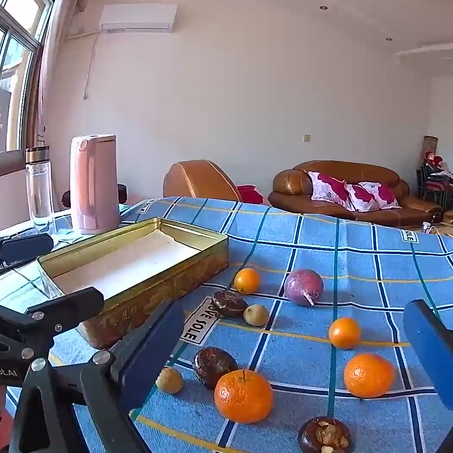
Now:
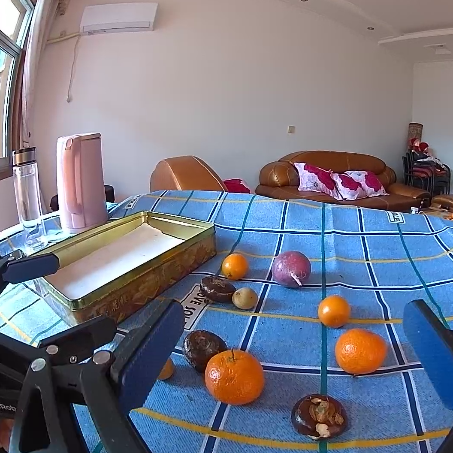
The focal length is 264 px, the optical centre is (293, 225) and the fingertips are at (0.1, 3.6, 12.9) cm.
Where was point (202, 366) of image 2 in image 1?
[212, 384]
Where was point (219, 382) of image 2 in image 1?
[229, 401]
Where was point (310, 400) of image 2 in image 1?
[317, 422]
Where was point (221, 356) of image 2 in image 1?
[231, 376]
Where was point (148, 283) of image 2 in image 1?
[159, 294]
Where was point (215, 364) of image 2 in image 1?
[226, 384]
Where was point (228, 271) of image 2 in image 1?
[240, 286]
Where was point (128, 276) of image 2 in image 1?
[140, 287]
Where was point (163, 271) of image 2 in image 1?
[175, 282]
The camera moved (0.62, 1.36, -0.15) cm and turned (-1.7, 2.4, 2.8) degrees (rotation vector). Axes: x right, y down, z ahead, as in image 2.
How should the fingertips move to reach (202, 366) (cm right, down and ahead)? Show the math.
Match in image 1: (212, 384)
Lens distortion: too large to triangulate
Depth by eye ≈ 18.7 cm
Right of the camera ≈ -7.5 cm
Down from the camera ≈ 11.7 cm
Offset = (right, down, depth) - fingertips = (-7.5, 11.7, 18.7) - (0.1, 3.6, 12.9) = (-7.6, 8.1, 5.8) cm
Between the fingers? no
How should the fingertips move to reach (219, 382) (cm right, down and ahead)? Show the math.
Match in image 1: (229, 401)
Lens distortion: too large to triangulate
Depth by eye ≈ 15.9 cm
Right of the camera ≈ -5.3 cm
Down from the camera ≈ 11.2 cm
Offset = (right, down, depth) - fingertips = (-5.3, 11.2, 15.9) - (0.1, 3.6, 12.9) = (-5.4, 7.6, 3.0) cm
Between the fingers? no
